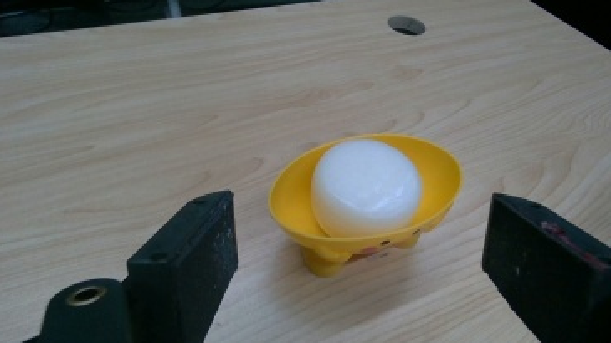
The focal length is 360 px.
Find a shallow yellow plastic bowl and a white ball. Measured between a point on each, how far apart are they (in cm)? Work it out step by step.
Shallow yellow plastic bowl: at (328, 251), depth ≈ 20.3 cm
White ball: at (365, 178), depth ≈ 20.7 cm
Offset in the image plane ≈ 4.6 cm
Depth offset = 20.7 - 20.3 = 0.4 cm
Straight-line distance = √(offset in the image plane² + depth offset²) = √(4.6² + 0.4²) = 4.6 cm
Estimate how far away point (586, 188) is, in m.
0.320
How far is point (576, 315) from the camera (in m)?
0.068
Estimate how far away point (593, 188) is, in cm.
32.1
